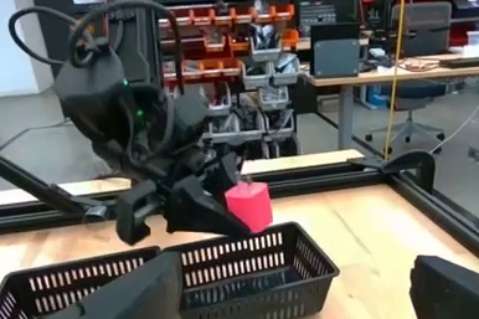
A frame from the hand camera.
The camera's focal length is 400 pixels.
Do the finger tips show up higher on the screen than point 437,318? yes
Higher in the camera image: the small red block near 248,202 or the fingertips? the small red block near 248,202
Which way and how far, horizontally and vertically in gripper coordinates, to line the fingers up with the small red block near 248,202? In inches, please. left 0.7 inches / down 3.0 inches
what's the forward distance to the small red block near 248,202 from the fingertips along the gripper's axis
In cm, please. 24.7 centimetres
